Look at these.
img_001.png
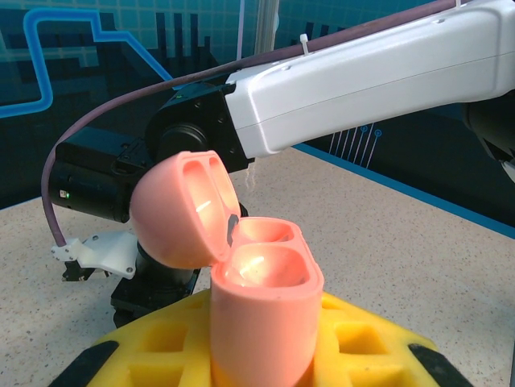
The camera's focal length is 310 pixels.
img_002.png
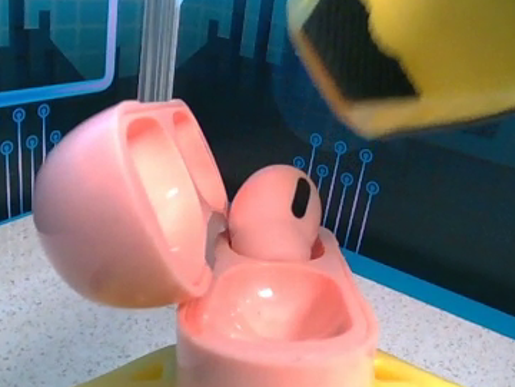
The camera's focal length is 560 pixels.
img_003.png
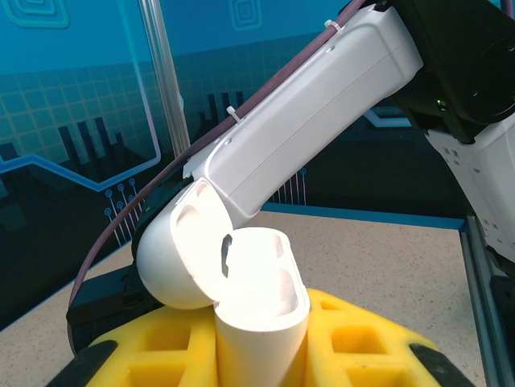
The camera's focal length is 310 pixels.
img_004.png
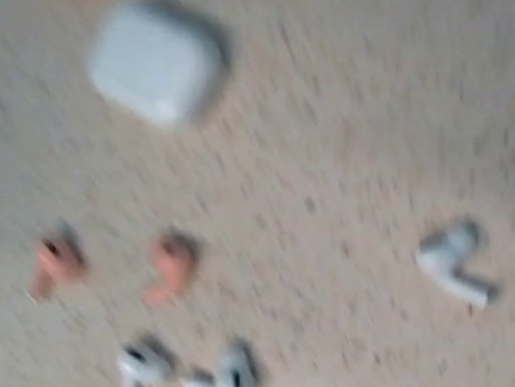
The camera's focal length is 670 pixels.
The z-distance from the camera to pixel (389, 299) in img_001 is 0.435 m.
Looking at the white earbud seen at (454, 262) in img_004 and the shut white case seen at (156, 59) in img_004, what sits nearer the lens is the white earbud.
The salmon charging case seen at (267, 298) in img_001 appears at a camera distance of 0.048 m.
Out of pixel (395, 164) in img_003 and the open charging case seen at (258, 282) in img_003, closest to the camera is the open charging case seen at (258, 282) in img_003.
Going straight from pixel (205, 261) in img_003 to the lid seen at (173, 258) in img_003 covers 0.010 m.
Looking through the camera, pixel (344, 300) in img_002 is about 0.064 m away.
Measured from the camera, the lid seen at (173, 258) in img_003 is 0.059 m away.
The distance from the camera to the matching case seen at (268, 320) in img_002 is 0.067 m.
